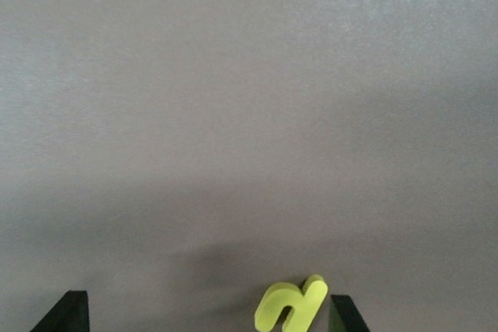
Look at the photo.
Query: The yellow letter, relative to the gripper: left side or right side?
[A] left
[B] right
Result: B
Query: Quick check: fingertips to the yellow letter, along the approach axis, how far?
Result: 1.5 cm
